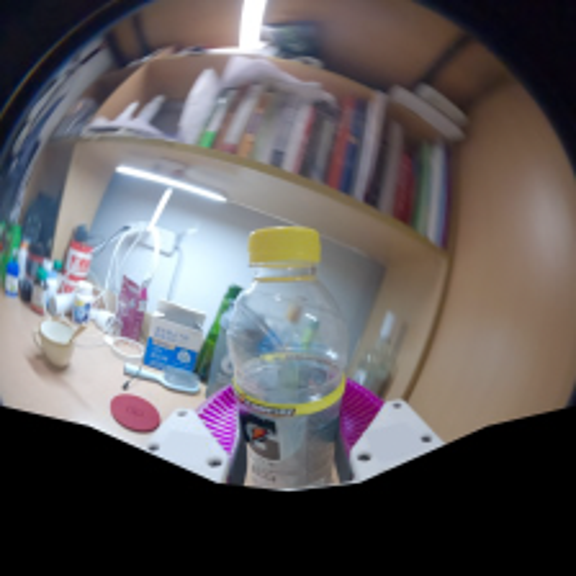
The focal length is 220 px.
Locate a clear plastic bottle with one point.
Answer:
[286, 374]

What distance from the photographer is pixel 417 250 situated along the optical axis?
1.411ft

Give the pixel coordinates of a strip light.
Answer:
(168, 183)

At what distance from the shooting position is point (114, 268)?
55.8cm

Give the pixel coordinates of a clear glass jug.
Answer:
(376, 366)

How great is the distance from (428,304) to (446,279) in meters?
0.070

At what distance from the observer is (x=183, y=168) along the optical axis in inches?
15.50

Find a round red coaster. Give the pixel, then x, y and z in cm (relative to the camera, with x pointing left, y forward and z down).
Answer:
[137, 410], at (25.4, 26.4, 20.6)

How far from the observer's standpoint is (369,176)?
0.364 m

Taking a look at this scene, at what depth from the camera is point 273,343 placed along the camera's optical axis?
0.082 metres

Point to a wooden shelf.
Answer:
(258, 160)

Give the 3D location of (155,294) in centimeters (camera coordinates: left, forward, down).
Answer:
(45.8, 67.2, 2.6)

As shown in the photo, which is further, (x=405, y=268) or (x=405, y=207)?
(x=405, y=268)

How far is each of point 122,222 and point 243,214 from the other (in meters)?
0.464

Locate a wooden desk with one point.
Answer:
(78, 399)

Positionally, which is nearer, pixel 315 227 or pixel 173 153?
pixel 173 153

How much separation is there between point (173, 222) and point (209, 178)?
0.320 m

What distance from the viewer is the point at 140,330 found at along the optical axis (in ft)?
1.667

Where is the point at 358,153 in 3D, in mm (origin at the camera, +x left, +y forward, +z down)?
(-140, 381, -271)

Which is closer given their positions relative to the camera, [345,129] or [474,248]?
[474,248]

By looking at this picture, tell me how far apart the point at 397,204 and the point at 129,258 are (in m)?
0.833

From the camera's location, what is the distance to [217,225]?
700mm

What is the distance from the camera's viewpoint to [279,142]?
0.396 meters
